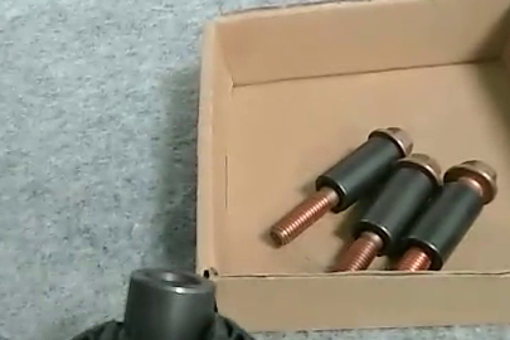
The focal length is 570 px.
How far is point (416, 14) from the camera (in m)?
0.272
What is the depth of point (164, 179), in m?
0.270
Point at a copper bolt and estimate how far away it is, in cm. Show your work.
Pixel: (317, 204)
Opposite edges: (272, 240), (335, 191)
Apparent size = √((335 − 272)² + (240 − 191)²) = 80 px
Actual size ≈ 3.3 cm
Depth = focal length × actual size / apparent size = 570 × 3.3 / 80 = 23.5 cm
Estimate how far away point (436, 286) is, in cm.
18.1
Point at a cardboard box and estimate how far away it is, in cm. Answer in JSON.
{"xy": [469, 68], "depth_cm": 28.7}
